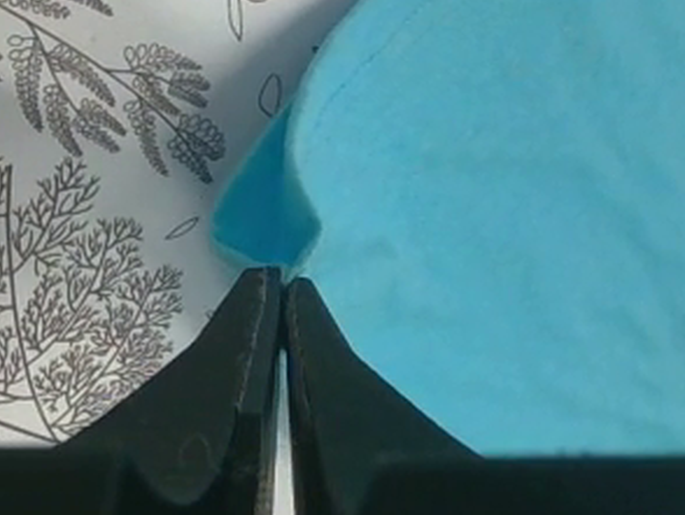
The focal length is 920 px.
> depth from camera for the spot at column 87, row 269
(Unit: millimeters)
174 mm
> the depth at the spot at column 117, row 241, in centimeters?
17.4 cm
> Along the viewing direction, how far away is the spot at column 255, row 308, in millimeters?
123 mm
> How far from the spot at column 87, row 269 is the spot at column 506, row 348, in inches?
5.4 in
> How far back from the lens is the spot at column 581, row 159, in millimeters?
243 mm
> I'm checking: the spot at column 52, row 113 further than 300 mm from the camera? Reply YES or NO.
NO
